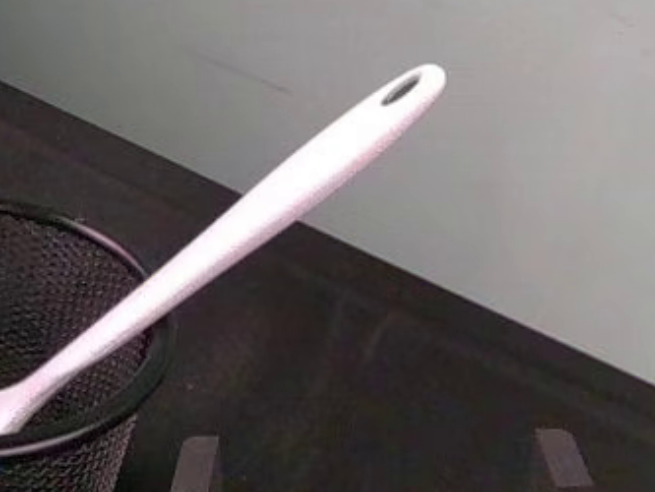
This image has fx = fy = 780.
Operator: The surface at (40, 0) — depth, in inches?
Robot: Around 30.9 inches.
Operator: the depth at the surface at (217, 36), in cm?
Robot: Roughly 74.3 centimeters from the viewpoint.
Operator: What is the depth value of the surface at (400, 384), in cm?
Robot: I'd estimate 36.6 centimeters.
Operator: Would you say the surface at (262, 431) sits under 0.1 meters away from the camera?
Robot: no
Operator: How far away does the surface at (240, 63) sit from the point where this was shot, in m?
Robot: About 0.749 meters from the camera.
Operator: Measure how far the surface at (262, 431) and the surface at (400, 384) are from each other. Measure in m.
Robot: 0.076 meters
